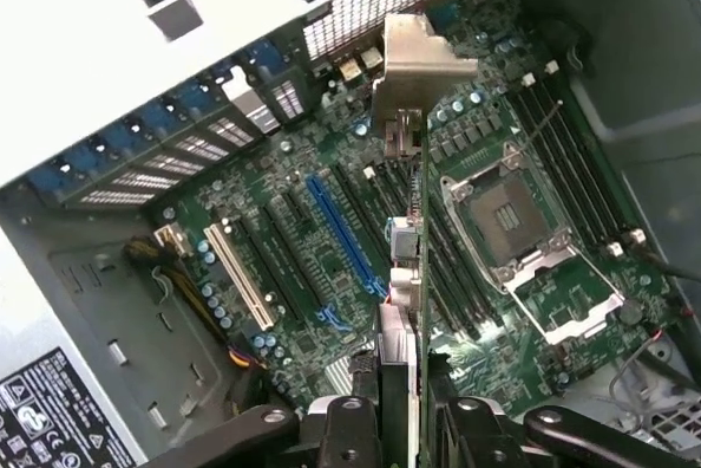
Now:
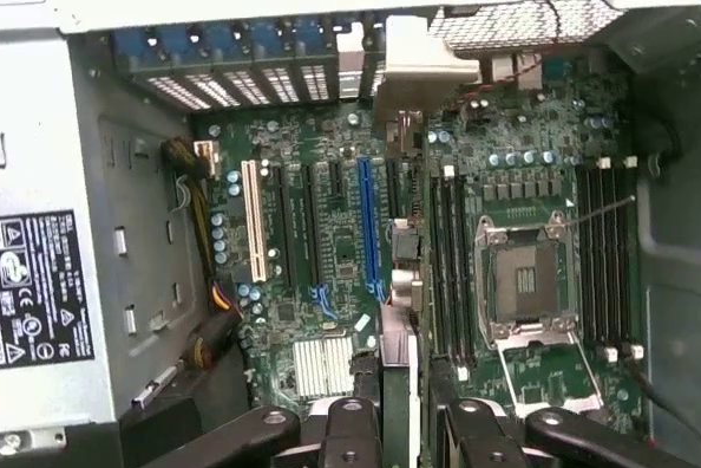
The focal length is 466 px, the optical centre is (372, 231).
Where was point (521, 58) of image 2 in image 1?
hidden
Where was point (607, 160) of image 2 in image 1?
[529, 75]
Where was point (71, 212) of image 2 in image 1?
[58, 348]
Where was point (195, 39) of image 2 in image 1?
[101, 148]
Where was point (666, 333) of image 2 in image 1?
[658, 207]
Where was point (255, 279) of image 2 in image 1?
[264, 327]
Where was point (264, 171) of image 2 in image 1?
[228, 229]
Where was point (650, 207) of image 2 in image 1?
[591, 100]
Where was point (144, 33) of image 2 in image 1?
[53, 166]
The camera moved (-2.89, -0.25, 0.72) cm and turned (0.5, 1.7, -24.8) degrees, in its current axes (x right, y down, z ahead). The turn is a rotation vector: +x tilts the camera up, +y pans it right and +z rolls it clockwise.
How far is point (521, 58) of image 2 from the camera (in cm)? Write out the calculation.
Match in image 1: hidden, so can't triangulate
Estimated depth ≈ 31.3 cm
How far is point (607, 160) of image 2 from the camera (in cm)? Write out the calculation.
Match in image 1: (529, 75)
Lens distortion: small
Without the rotation = (529, 75) rotated by (-0.5, -1.7, 24.8) degrees = (563, 157)
Disparity in x = 563 − 607 = -44 px
Pixels from centre = 563 − 372 = 191 px
Depth = (focal length × move right − pixels from centre × move ahead) / disparity = (466 × (-2.89) − 191 × 0.72) / (-44) = (-1346.74 − 137.52) / (-44) = -1484.26 / (-44) = 33.7 cm
